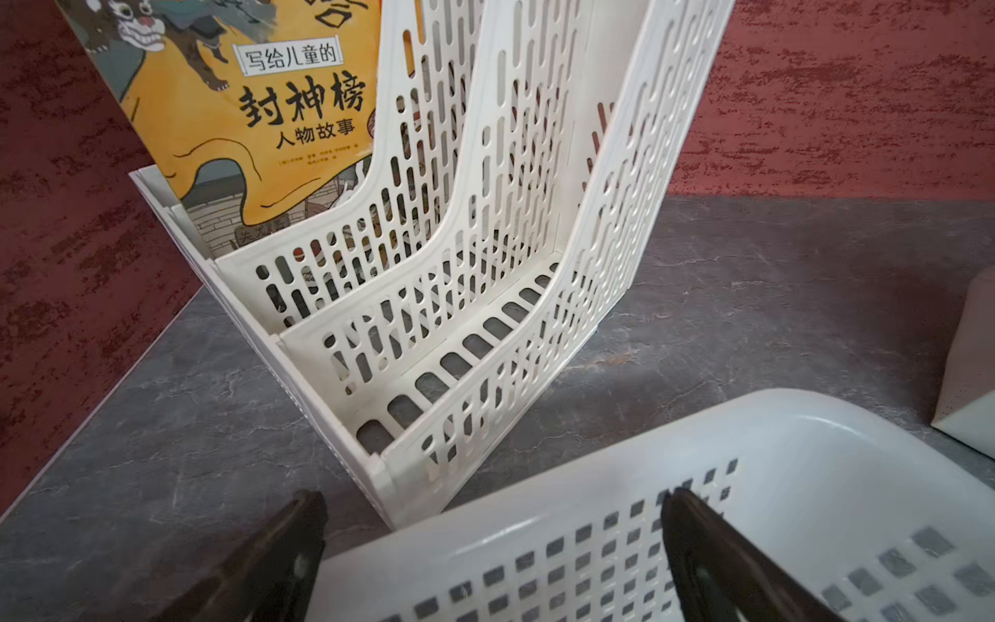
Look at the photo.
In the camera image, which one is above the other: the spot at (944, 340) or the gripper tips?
The spot at (944, 340) appears above the gripper tips in the camera image.
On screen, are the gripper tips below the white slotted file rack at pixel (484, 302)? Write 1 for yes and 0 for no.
1.
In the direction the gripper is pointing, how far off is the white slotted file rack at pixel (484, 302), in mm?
201mm more.
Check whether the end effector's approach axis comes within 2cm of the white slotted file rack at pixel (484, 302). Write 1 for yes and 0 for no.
0
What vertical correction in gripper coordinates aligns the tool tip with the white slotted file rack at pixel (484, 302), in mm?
Go 40mm down.
